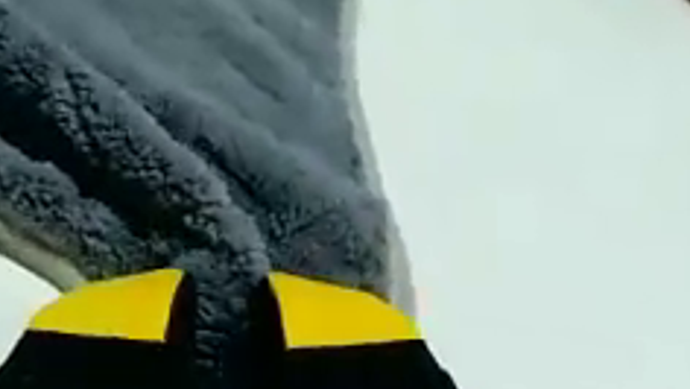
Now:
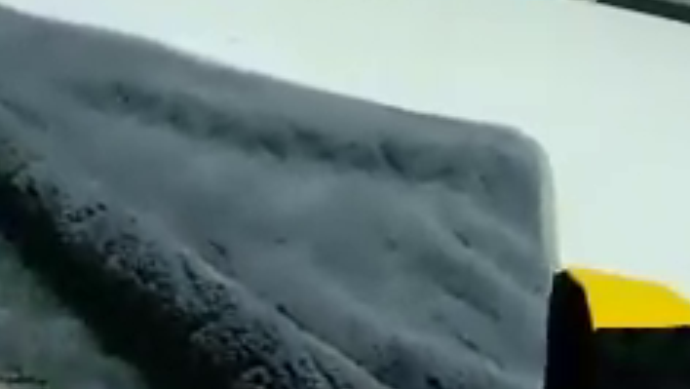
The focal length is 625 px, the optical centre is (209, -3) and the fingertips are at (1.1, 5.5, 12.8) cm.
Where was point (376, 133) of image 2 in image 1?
out of view
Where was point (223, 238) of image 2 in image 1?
out of view
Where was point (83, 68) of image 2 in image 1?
out of view
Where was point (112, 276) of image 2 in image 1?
out of view
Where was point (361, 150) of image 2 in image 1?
out of view
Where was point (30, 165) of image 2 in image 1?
out of view
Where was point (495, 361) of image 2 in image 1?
[274, 133]
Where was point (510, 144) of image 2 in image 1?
out of view
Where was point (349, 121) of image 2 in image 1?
out of view
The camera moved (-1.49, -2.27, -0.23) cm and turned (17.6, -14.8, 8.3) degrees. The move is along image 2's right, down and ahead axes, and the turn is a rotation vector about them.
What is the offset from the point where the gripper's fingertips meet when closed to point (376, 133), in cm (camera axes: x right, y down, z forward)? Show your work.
Same point in image 1: out of view, so can't triangulate
Depth by eye ~ 29.2 cm
Right of the camera ~ 8.1 cm
Down from the camera ~ 6.6 cm
Offset = (right, down, depth) - fingertips = (8.1, 6.6, 29.2) - (1.1, 5.5, 12.8) = (7.0, 1.1, 16.4) cm
Between the fingers? no
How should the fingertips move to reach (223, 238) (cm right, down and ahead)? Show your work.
Same point in image 1: out of view, so can't triangulate
Depth by eye ~ 20.7 cm
Right of the camera ~ 0.5 cm
Down from the camera ~ 8.4 cm
Offset = (right, down, depth) - fingertips = (0.5, 8.4, 20.7) - (1.1, 5.5, 12.8) = (-0.6, 2.9, 7.9) cm
Between the fingers? no
